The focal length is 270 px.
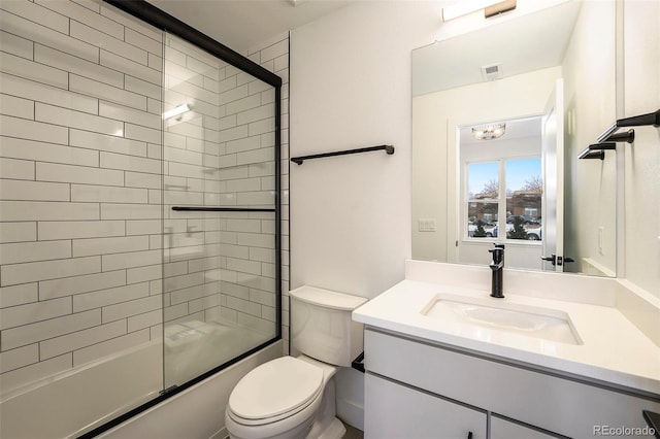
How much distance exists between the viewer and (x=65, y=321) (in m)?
1.50

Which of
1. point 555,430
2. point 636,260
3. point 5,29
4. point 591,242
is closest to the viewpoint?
point 555,430

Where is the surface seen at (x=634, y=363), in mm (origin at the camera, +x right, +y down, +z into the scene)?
(718, 339, 642)

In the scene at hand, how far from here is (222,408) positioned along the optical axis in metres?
1.56

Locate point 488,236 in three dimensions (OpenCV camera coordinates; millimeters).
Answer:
(737, 79, 1269)

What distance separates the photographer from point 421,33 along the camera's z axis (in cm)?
142

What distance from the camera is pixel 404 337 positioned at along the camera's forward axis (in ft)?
2.96

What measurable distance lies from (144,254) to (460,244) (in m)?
1.94

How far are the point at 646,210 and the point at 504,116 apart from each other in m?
0.63

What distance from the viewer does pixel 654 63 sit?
740 millimetres

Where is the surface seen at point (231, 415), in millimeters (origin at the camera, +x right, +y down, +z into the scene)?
(-408, 814, 1129)

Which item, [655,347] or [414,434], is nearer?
[655,347]

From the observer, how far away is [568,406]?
67cm

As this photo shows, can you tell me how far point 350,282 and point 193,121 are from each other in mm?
1421

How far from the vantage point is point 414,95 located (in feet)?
4.69

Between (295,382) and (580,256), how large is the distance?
135 cm

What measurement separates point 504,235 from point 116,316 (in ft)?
7.28

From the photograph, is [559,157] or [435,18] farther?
[435,18]

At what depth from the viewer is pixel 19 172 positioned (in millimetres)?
1346

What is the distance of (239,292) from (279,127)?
1.20 metres

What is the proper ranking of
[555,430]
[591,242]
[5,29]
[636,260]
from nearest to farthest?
[555,430]
[636,260]
[591,242]
[5,29]

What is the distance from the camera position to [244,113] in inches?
73.3

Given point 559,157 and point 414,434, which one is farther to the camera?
point 559,157
